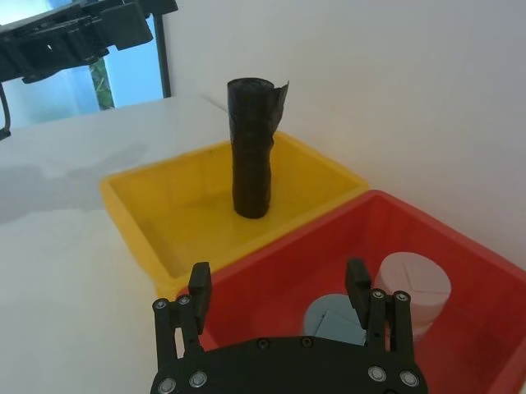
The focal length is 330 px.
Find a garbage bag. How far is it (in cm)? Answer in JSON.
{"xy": [256, 103], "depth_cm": 31.4}
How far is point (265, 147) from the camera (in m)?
0.348
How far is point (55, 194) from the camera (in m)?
0.436
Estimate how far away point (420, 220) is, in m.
0.315
